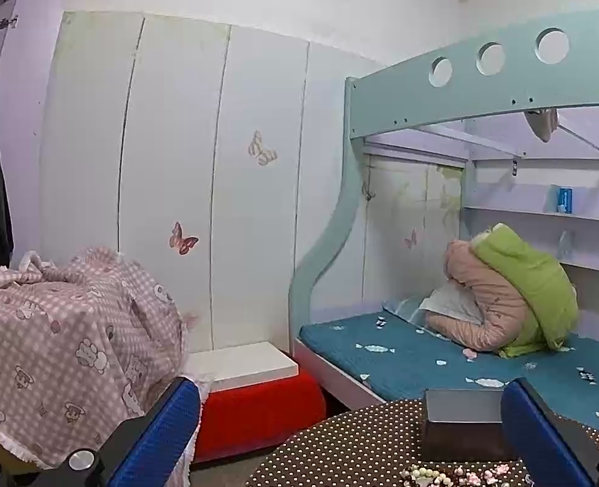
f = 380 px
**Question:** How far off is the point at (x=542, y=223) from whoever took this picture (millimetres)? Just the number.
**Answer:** 1692

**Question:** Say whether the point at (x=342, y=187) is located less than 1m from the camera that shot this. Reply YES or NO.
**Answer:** NO.

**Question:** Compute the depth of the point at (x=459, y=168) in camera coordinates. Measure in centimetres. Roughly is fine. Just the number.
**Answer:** 215

